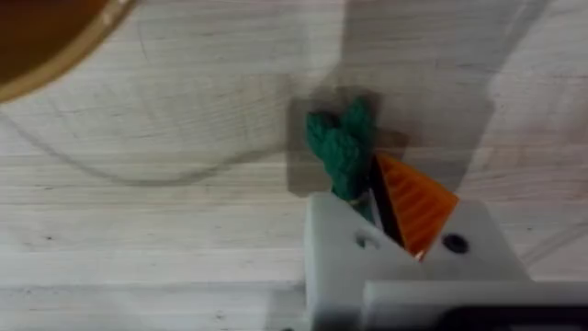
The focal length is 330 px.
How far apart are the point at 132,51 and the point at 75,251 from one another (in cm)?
14.6

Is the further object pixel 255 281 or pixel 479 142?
pixel 255 281

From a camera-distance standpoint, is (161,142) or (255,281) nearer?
(161,142)

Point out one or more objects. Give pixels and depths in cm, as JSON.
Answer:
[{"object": "dark green vegetable", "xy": [342, 148], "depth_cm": 17.2}]

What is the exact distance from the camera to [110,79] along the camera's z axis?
164 mm

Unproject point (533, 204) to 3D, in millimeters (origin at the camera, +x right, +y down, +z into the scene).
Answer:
(147, 22, 204)

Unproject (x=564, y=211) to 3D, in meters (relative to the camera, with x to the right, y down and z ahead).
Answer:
(0.169, 0.026, 0.206)

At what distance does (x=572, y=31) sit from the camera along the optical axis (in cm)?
15.3

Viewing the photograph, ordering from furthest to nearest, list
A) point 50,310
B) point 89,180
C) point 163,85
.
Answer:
point 50,310 → point 89,180 → point 163,85

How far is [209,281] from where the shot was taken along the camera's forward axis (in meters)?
0.239

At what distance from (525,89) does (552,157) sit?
0.160 ft

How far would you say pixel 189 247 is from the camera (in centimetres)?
22.2

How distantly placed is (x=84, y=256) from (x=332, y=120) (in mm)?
188

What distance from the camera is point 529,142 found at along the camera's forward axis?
0.597 ft

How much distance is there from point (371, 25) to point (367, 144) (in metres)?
0.058

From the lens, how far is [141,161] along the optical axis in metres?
0.188

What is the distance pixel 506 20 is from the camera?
0.151 metres

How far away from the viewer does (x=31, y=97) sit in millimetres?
169
